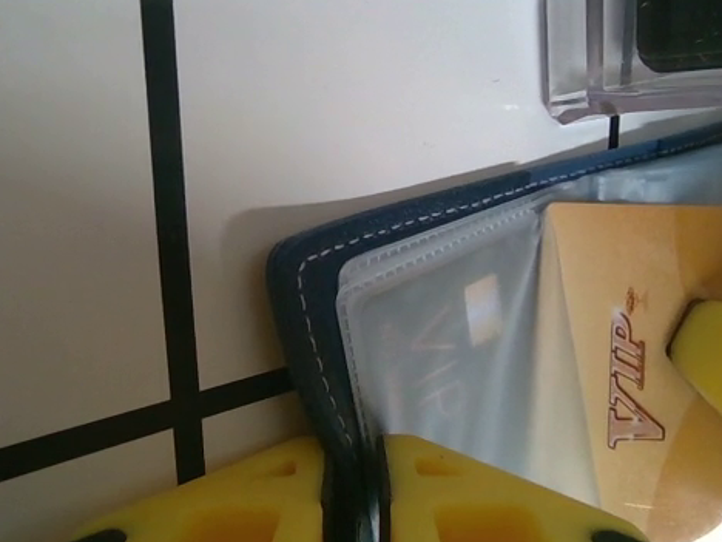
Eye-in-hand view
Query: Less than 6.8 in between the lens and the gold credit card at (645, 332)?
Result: yes
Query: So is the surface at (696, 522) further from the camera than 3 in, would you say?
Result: yes
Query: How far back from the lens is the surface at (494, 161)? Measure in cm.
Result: 10.9 cm
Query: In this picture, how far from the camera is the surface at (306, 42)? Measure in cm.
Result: 8.2 cm
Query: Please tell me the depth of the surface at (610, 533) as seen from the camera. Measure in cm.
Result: 6.4 cm
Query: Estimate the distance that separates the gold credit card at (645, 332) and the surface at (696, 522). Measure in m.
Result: 0.046 m
